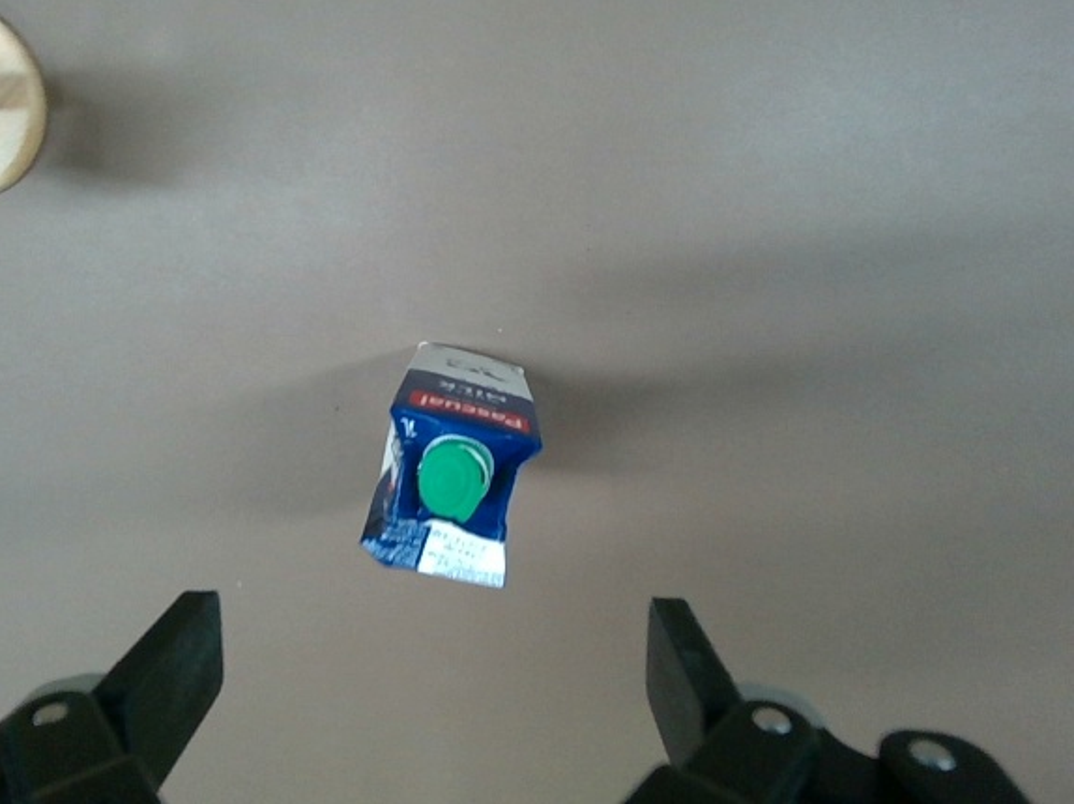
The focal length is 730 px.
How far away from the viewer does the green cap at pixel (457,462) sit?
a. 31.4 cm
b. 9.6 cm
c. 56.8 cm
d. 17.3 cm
a

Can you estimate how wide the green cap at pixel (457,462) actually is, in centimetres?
3.2 cm

